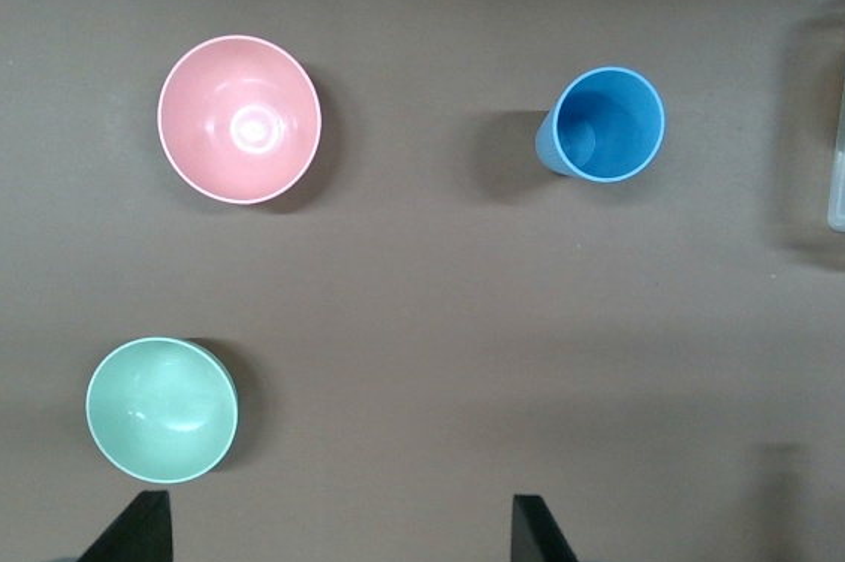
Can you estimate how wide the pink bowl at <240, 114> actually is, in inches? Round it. approximately 5 inches
